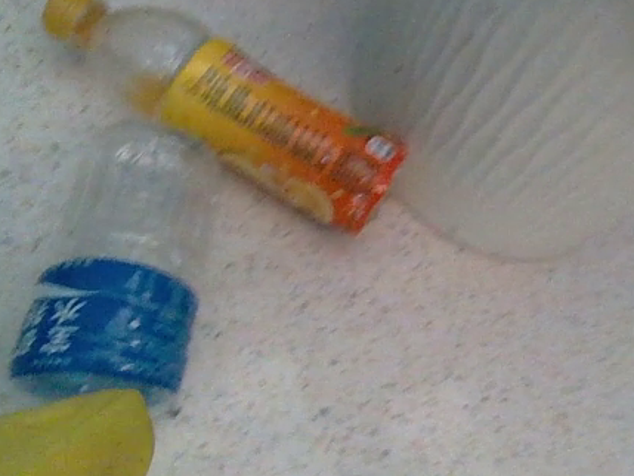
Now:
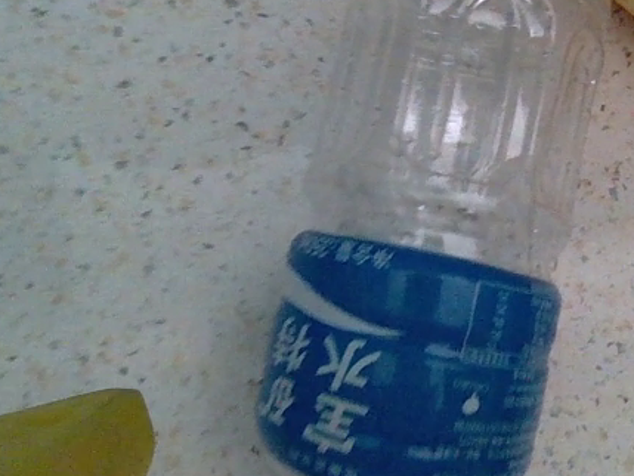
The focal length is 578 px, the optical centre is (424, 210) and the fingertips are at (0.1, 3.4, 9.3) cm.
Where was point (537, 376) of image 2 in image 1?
[177, 321]
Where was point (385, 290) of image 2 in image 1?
[88, 275]
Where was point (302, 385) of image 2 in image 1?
[41, 328]
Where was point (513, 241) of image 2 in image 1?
[160, 255]
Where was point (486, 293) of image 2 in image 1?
[144, 274]
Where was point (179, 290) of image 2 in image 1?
out of view
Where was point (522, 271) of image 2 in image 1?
[165, 269]
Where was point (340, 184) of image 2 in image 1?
[69, 239]
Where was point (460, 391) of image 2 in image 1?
[129, 316]
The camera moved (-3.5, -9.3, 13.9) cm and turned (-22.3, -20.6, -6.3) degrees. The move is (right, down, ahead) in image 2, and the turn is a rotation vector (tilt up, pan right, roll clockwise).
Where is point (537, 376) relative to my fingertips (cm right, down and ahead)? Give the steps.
In image 1: (177, 321)
Lens distortion: small
With the camera's turn undone = (177, 321) rotated by (22.3, 20.6, 6.3) degrees = (402, 76)
Disparity in y = 76 - 376 = -300 px
Pixels from centre = 76 - 210 = -134 px
Depth = (focal length * move down - pixels from centre * move ahead) / disparity = (578 * (-9.3) - (-134) * 13.9) / (-300) = (-5375.4 - (-1862.6)) / (-300) = -3512.8 / (-300) = 11.7 cm
Right of the camera = (x - centre x) * depth / focal length = (537 - 424) * 11.7 / 578 = 2.3 cm
Down from the camera = (y - centre y) * depth / focal length = (376 - 210) * 11.7 / 578 = 3.4 cm
Offset = (right, down, depth) - fingertips = (2.3, 3.4, 11.7) - (0.1, 3.4, 9.3) = (2.2, 0.0, 2.4) cm
If I closed now, would that point be between the fingertips? no
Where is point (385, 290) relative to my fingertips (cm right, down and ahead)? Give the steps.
In image 1: (88, 275)
Lens distortion: small
With the camera's turn undone = (88, 275) rotated by (22.3, 20.6, 6.3) degrees = (328, 26)
Disparity in y = 26 - 290 = -264 px
Pixels from centre = 26 - 210 = -184 px
Depth = (focal length * move down - pixels from centre * move ahead) / disparity = (578 * (-9.3) - (-184) * 13.9) / (-264) = (-5375.4 - (-2557.6)) / (-264) = -2817.8 / (-264) = 10.7 cm
Right of the camera = (x - centre x) * depth / focal length = (385 - 424) * 10.7 / 578 = -0.7 cm
Down from the camera = (y - centre y) * depth / focal length = (290 - 210) * 10.7 / 578 = 1.5 cm
Offset = (right, down, depth) - fingertips = (-0.7, 1.5, 10.7) - (0.1, 3.4, 9.3) = (-0.8, -1.9, 1.4) cm
If I closed now, would that point be between the fingertips? no
